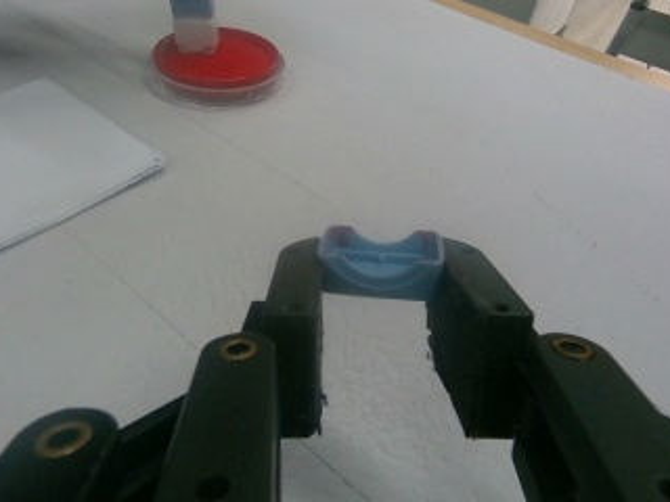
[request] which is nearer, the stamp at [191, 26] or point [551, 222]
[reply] point [551, 222]
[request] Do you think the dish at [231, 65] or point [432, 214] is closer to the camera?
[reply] point [432, 214]
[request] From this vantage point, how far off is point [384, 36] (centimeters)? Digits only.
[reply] 35.4
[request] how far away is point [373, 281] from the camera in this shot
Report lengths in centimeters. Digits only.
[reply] 8.0
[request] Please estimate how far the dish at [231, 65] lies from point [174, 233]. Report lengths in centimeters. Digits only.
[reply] 13.0
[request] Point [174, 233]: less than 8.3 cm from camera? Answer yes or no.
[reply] No.
